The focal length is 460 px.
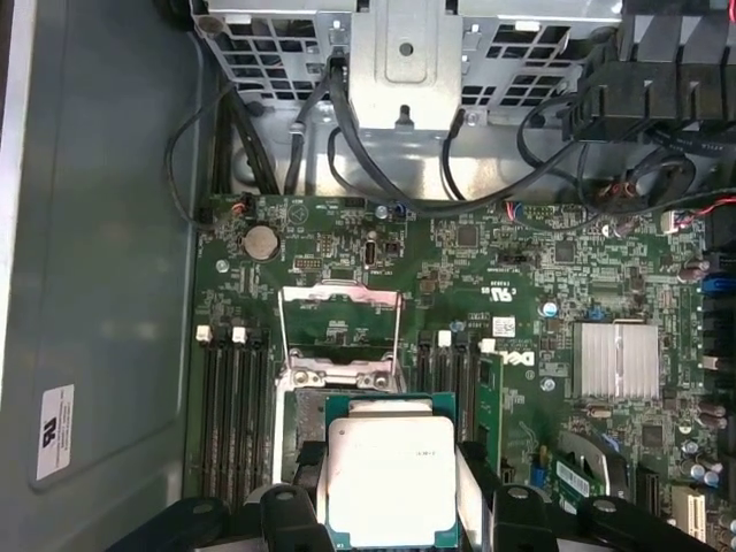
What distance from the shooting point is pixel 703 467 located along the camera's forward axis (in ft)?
0.84

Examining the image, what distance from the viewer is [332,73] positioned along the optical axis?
0.715 feet

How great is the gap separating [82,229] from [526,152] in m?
0.23

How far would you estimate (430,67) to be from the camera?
0.20 meters

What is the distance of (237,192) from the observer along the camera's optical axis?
0.29 metres

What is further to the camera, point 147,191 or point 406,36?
point 147,191

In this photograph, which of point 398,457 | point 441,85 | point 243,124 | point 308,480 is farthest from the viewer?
point 243,124

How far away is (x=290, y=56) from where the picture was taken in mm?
238

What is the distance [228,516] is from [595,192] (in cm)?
26.3

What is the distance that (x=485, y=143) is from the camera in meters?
0.29

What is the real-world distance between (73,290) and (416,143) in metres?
0.21

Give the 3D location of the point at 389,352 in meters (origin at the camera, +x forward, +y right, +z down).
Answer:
(0.268, 0.014, 0.042)

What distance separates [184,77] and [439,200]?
0.16 m

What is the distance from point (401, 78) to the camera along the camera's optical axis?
0.20 meters

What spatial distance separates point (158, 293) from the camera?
0.23 m

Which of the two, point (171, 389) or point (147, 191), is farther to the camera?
point (171, 389)

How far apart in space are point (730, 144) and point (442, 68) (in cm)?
12.5

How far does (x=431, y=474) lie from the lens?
0.499 ft

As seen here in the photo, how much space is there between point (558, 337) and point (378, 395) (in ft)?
0.50

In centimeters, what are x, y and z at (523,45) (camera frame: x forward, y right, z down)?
(22.1, 7.7, -11.5)

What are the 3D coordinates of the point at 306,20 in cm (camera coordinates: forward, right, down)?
(20.8, -2.7, -12.0)

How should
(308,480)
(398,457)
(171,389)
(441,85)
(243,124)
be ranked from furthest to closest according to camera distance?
(243,124)
(171,389)
(441,85)
(398,457)
(308,480)

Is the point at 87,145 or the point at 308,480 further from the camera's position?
the point at 87,145
